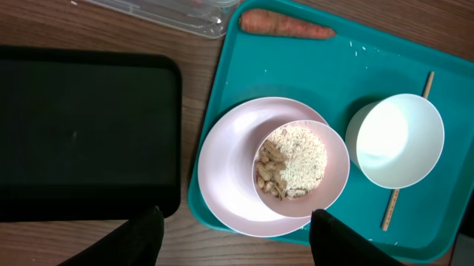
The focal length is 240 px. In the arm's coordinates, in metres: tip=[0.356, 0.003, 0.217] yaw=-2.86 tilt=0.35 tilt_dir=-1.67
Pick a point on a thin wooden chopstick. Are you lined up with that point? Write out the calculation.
Thin wooden chopstick: pixel (389, 213)
Spot straight below the gripper: (213, 140)
Offset right in the image ≈ 0.262 m
Offset up in the image ≈ -0.115 m
Image right, in the arm's axes = (cos(yaw), sin(yaw)) = (cos(-2.86), sin(-2.86)) = (-0.961, -0.278)
Image up, in the arm's axes = (-sin(yaw), cos(yaw)) = (0.278, -0.961)
Move = offset right × image right + offset up × image up = 0.262 × (-0.961, -0.278) + (-0.115) × (0.278, -0.961) = (-0.284, 0.038) m
New position = tip + move = (0.356, 0.003) + (-0.284, 0.038) = (0.072, 0.041) m
Length of the move = √((-0.284)² + 0.038²) = 0.287 m
Lined up (within 0.02 m)? 0.287 ≥ 0.02, so no
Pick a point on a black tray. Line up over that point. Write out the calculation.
Black tray: pixel (91, 102)
Spot straight below the gripper: (213, 140)
Offset right in the image ≈ -0.145 m
Offset up in the image ≈ 0.045 m
Image right, in the arm's axes = (cos(yaw), sin(yaw)) = (cos(-2.86), sin(-2.86)) = (-0.961, -0.278)
Image up, in the arm's axes = (-sin(yaw), cos(yaw)) = (0.278, -0.961)
Move = offset right × image right + offset up × image up = -0.145 × (-0.961, -0.278) + 0.045 × (0.278, -0.961) = (0.152, -0.003) m
New position = tip + move = (0.356, 0.003) + (0.152, -0.003) = (0.508, 0.000) m
Length of the move = √(0.152² + (-0.003)²) = 0.152 m
Lined up already (within 0.02 m)? 0.152 ≥ 0.02, so no
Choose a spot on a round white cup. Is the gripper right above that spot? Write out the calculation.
Round white cup: pixel (395, 128)
Spot straight below the gripper: (213, 140)
Offset right in the image ≈ 0.254 m
Offset up in the image ≈ 0.013 m
Image right, in the arm's axes = (cos(yaw), sin(yaw)) = (cos(-2.86), sin(-2.86)) = (-0.961, -0.278)
Image up, in the arm's axes = (-sin(yaw), cos(yaw)) = (0.278, -0.961)
Move = offset right × image right + offset up × image up = 0.254 × (-0.961, -0.278) + 0.013 × (0.278, -0.961) = (-0.240, -0.083) m
New position = tip + move = (0.356, 0.003) + (-0.240, -0.083) = (0.116, -0.080) m
Length of the move = √((-0.240)² + (-0.083)²) = 0.254 m
Lined up (within 0.02 m)? 0.254 ≥ 0.02, so no
